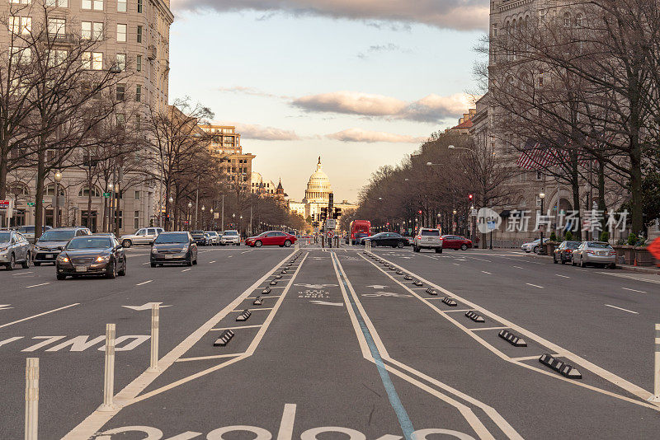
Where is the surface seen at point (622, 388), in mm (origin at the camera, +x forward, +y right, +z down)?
(8703, 3436, 1982)

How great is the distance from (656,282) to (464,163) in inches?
1893

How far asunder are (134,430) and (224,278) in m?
20.3

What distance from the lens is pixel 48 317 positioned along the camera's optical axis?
1492cm

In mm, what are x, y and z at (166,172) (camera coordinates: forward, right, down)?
(71250, -15752, -4563)

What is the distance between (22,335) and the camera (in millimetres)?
12484

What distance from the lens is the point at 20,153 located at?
4722cm

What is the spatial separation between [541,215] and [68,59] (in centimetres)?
5157

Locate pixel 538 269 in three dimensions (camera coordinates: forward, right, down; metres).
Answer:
(37.34, 10.50, 2.52)

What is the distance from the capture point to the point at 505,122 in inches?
1666

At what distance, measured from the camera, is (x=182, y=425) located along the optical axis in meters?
6.79

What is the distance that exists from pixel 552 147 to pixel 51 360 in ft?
122

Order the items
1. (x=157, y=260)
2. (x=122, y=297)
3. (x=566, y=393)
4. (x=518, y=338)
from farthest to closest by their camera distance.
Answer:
(x=157, y=260) → (x=122, y=297) → (x=518, y=338) → (x=566, y=393)

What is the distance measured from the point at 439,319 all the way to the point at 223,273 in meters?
16.0

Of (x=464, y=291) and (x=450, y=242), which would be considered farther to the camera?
(x=450, y=242)

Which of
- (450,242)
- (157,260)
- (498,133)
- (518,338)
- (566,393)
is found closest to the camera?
(566,393)

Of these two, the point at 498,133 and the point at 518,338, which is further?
the point at 498,133

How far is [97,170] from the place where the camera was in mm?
69062

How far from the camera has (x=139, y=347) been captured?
11.4m

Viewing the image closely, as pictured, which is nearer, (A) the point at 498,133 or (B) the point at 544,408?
(B) the point at 544,408

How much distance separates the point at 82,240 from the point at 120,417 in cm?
2083

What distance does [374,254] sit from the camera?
176 ft

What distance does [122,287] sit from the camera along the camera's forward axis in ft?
72.5
